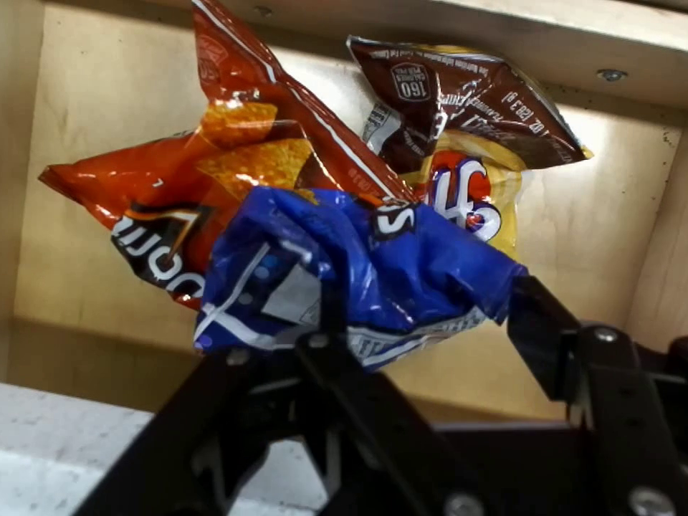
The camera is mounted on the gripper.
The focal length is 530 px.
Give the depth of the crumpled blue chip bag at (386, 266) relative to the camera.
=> ~0.172 m
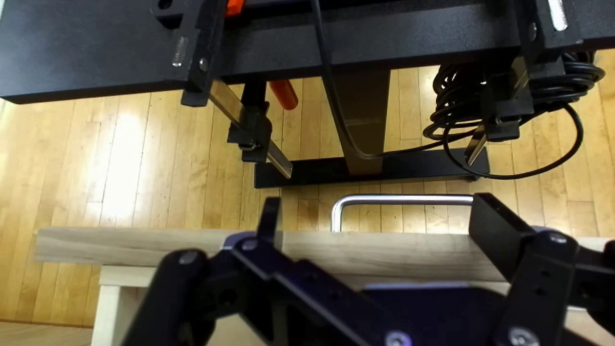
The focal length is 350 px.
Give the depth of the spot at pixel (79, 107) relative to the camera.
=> ~1.157 m
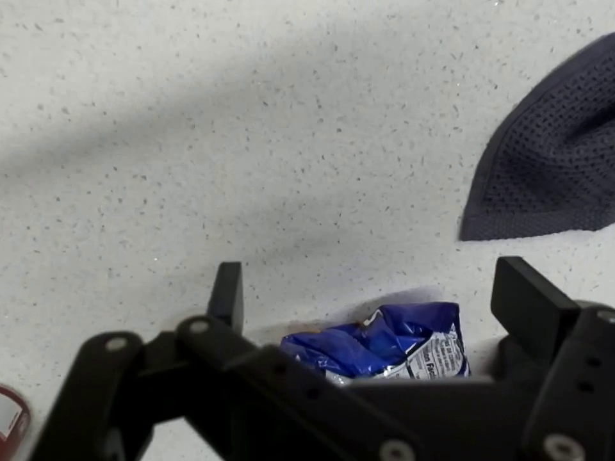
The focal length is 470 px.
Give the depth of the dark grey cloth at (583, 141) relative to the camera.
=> ~0.269 m
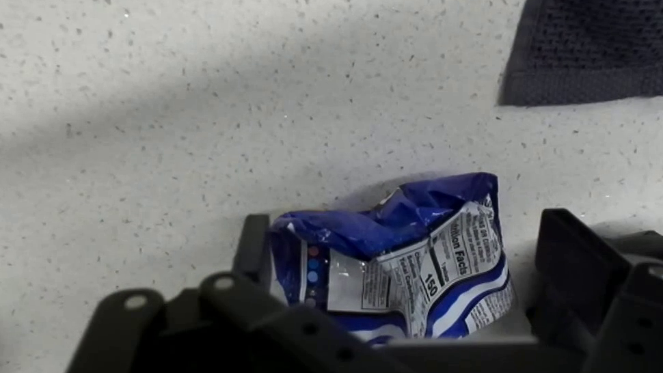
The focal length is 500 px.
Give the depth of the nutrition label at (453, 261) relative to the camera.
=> ~0.243 m
